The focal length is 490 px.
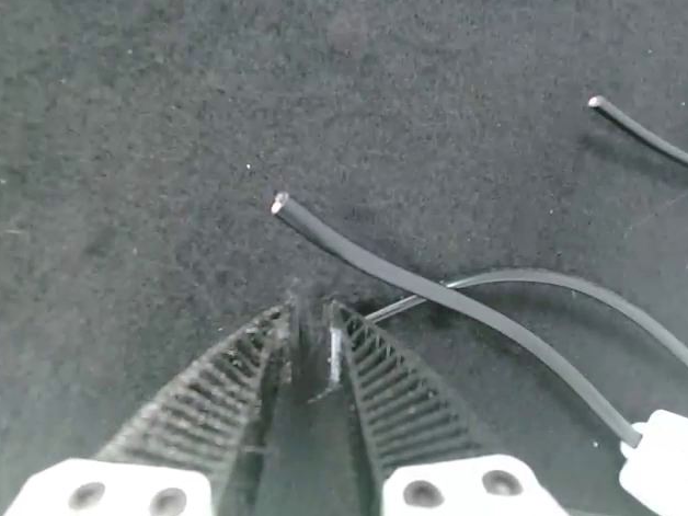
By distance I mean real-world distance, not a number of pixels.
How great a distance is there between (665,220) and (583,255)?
0.036 meters

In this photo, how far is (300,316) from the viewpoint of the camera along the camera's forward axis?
0.450ft

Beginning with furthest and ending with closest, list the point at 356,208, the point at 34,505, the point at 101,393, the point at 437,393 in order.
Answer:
the point at 356,208 → the point at 101,393 → the point at 437,393 → the point at 34,505

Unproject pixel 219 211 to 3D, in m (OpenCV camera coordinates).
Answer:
(-0.035, -0.013, 0.141)

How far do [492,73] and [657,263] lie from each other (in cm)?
8.8

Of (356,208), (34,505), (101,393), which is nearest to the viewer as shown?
(34,505)

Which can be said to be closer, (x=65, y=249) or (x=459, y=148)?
(x=65, y=249)

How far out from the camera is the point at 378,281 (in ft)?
0.469

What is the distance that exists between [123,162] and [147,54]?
0.030m

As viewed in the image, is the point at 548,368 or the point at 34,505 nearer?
the point at 34,505

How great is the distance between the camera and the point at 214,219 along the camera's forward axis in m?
0.141

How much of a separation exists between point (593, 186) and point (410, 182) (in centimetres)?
6.6

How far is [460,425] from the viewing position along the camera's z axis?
91 mm

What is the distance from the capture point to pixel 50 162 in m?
0.131

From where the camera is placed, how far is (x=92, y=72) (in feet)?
0.439

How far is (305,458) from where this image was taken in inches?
5.41

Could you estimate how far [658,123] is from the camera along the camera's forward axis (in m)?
0.174

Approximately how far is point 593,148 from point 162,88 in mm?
139

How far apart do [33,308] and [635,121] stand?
19.7 centimetres

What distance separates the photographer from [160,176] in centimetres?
13.8

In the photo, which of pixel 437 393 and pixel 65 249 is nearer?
pixel 437 393

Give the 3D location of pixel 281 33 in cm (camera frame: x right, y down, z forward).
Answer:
(-1.8, -6.5, 14.5)

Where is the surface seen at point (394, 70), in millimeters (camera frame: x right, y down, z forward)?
(16, -58, 153)
